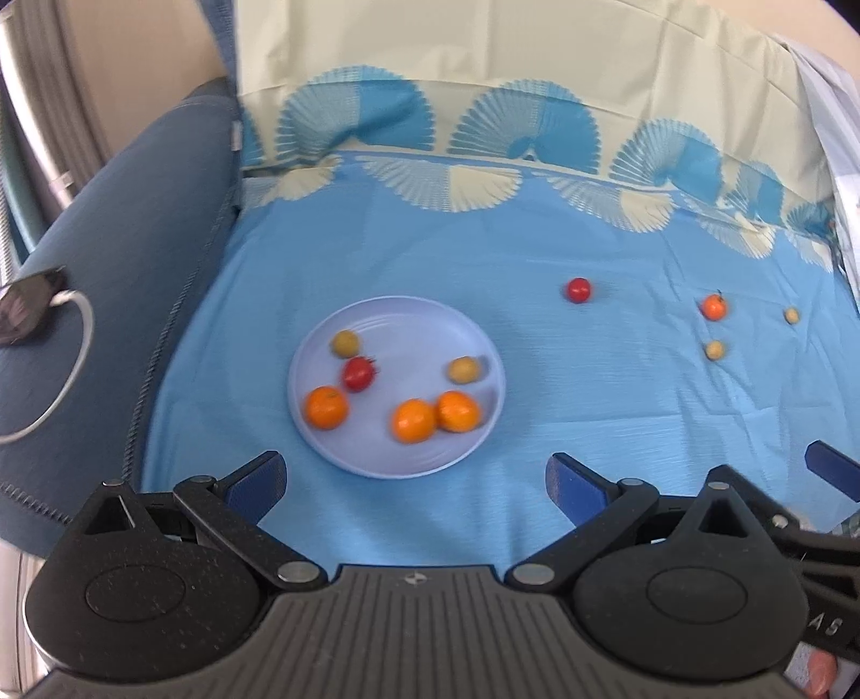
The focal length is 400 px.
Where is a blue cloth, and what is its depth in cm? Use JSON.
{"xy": [613, 382], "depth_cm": 39.1}
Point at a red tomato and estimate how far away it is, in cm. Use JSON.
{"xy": [359, 372], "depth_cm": 36.2}
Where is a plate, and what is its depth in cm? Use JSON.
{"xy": [410, 336], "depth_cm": 40.8}
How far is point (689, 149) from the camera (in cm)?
54.9
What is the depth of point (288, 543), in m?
0.288
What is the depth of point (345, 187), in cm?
55.4
